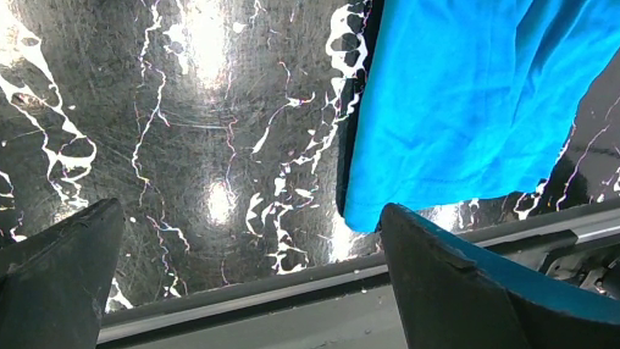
(1) Along the direction of approach, how far does the teal cloth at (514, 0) lie ahead of the tips?
Solution: 5.9 inches.
(2) what's the side-to-side gap from the fingers to the teal cloth
Solution: Right by 5.6 inches.
